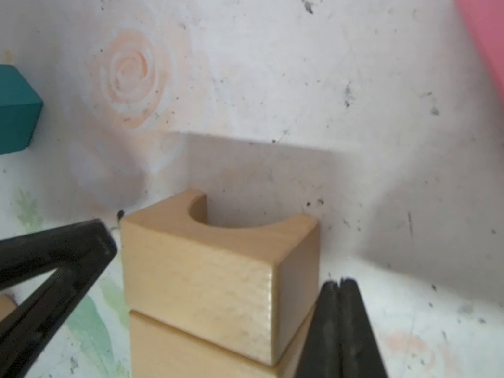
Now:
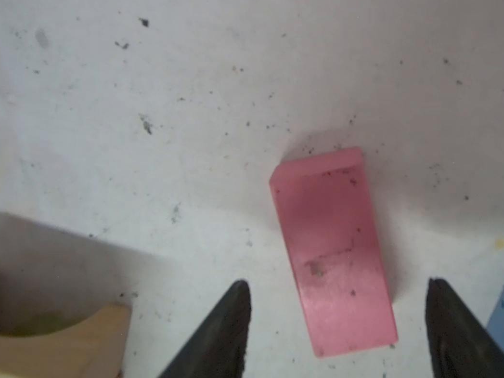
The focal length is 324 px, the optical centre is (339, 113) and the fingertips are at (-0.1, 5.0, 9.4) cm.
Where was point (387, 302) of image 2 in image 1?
out of view
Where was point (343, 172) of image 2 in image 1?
out of view
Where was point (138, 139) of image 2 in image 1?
[302, 23]
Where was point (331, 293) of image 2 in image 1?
out of view
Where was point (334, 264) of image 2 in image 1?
out of view
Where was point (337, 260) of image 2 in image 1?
out of view
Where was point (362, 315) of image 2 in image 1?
out of view
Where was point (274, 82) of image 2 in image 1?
out of view
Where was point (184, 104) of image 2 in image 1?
out of view
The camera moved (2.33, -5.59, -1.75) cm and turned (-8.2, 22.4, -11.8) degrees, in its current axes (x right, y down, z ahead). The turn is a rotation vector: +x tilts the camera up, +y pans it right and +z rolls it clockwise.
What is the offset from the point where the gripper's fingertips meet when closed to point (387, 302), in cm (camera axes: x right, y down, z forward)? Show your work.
Same point in image 1: out of view, so can't triangulate
Estimated depth ≈ 10.3 cm
Right of the camera ≈ 1.5 cm
Down from the camera ≈ 5.6 cm
From the fingertips = (right, down, depth) - fingertips = (1.5, 5.6, 10.3) - (-0.1, 5.0, 9.4) = (1.6, 0.6, 0.9) cm
Is that point where the fingertips would close? maybe
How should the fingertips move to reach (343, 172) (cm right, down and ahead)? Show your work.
Same point in image 1: out of view, so can't triangulate
Estimated depth ≈ 9.5 cm
Right of the camera = (x - centre x) * depth / focal length = (343 - 339) * 9.5 / 324 = 0.1 cm
Down from the camera = (y - centre y) * depth / focal length = (172 - 113) * 9.5 / 324 = 1.7 cm
From the fingertips = (right, down, depth) - fingertips = (0.1, 1.7, 9.5) - (-0.1, 5.0, 9.4) = (0.2, -3.3, 0.1) cm
Is that point where the fingertips would close? no
